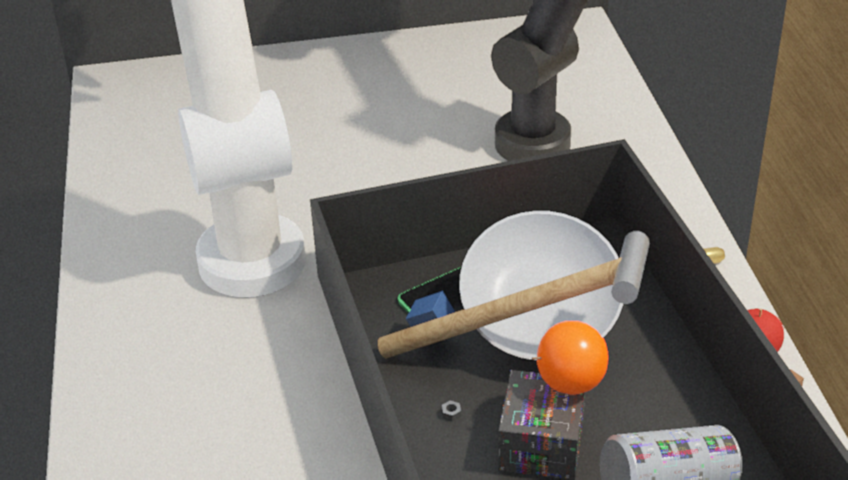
the box at pixel column 539, row 428/the bowl at pixel column 531, row 263 farther from lens - the bowl
the nut at pixel column 453, row 407 depth estimate - 1.5 metres
which nearer the spot at pixel column 845, row 152 vs the hammer at pixel column 531, row 299 - the hammer at pixel column 531, row 299
3D distance between the bowl at pixel column 531, row 263 and the nut at pixel column 453, row 407 - 0.2 metres
